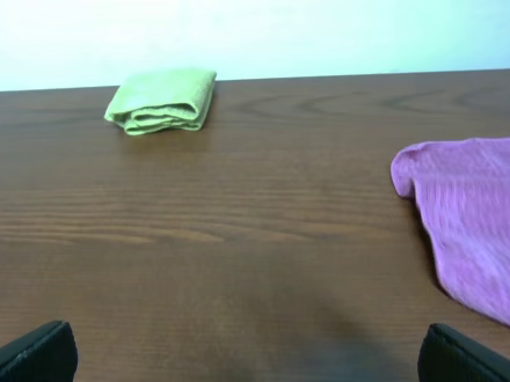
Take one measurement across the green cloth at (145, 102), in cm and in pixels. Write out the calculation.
True span ≈ 12.6 cm
Endpoints: (109, 105), (210, 97)
Span in the image = √((210 − 109)² + (105 − 97)²) = 101 px
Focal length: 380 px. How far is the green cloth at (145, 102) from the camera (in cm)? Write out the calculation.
Distance from the camera = focal length × true span / span in the image = 380 × 12.6 / 101 = 47.4 cm
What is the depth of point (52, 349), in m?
0.086
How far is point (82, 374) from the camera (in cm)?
24.4
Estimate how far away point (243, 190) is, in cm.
37.9
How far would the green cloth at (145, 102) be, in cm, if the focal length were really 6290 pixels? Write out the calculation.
Distance from the camera = focal length × true span / span in the image = 6290 × 12.6 / 101 = 784.7 cm
